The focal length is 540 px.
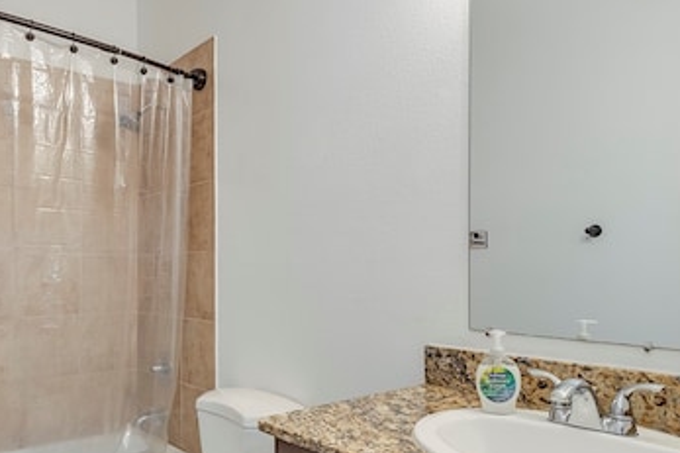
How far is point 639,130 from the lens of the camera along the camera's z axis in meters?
1.15

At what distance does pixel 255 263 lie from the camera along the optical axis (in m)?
1.98

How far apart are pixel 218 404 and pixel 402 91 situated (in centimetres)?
115

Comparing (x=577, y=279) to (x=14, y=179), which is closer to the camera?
(x=577, y=279)

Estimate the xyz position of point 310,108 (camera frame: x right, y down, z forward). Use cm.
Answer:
(-10, -38, 179)

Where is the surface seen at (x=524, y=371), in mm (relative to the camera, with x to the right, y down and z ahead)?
(399, 321, 1184)

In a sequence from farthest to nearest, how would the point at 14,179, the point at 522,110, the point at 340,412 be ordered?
the point at 14,179
the point at 522,110
the point at 340,412

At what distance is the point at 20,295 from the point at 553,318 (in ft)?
6.12

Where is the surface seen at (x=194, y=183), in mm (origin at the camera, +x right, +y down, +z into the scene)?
(-634, -180, 2311)

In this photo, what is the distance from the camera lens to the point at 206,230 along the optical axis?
87.3 inches

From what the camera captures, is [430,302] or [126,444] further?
[126,444]

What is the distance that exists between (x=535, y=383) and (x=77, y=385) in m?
1.75

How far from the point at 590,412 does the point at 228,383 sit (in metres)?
1.43

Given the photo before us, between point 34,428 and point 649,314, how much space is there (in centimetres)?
212

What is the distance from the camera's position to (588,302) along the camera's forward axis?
1.17 metres

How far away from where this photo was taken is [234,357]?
2045 mm

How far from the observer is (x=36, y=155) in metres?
2.03

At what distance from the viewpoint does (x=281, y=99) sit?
1.91m

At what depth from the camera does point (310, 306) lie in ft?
5.73

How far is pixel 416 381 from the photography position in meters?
1.41

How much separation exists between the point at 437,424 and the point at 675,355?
46 centimetres

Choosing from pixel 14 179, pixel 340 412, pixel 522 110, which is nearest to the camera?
pixel 340 412
